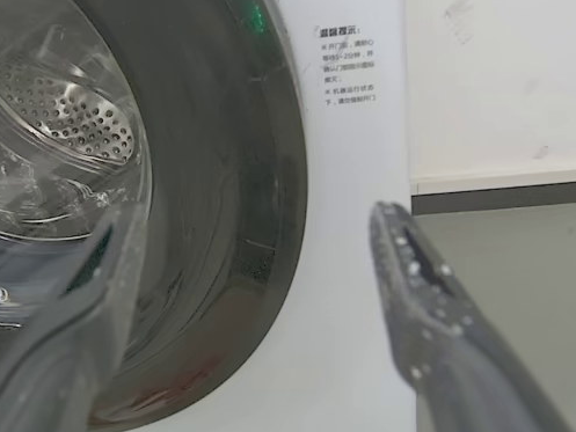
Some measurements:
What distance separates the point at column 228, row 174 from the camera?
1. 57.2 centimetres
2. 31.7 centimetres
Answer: 2
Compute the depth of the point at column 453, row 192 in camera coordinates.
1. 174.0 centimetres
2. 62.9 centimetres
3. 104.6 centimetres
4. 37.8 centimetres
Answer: 3
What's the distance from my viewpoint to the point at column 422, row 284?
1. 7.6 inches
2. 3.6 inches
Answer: 2
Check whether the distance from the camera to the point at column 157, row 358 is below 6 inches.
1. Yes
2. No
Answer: 2
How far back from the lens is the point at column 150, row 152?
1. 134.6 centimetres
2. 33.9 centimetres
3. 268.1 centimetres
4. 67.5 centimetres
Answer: 2
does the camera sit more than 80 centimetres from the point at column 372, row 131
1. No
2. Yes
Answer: 1
